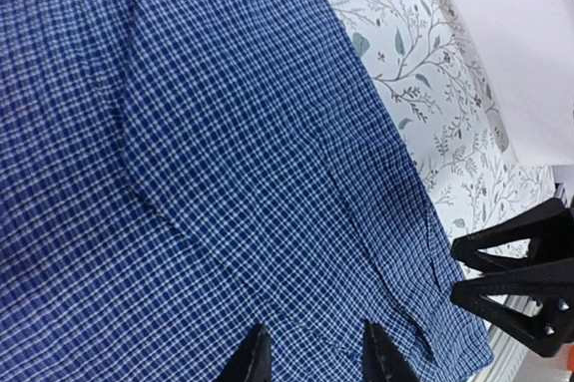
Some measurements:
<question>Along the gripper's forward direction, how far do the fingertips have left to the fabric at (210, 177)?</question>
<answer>roughly 9.7 centimeters</answer>
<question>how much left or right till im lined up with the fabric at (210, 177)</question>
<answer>left 5.9 centimeters</answer>
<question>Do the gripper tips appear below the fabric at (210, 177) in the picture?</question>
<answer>yes</answer>
